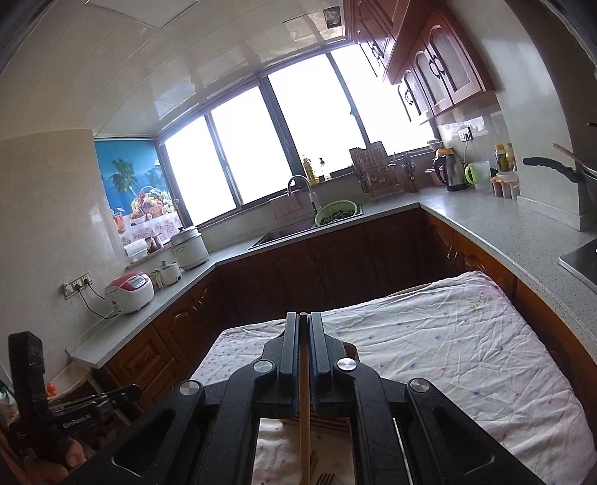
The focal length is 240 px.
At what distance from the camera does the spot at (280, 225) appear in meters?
2.05 m
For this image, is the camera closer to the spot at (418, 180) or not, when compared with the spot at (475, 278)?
no
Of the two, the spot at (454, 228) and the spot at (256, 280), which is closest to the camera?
the spot at (454, 228)
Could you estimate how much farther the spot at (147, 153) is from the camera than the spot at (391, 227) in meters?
0.74 m
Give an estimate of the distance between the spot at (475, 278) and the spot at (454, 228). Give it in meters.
0.39 m
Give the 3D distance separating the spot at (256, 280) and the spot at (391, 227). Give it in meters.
0.95 m
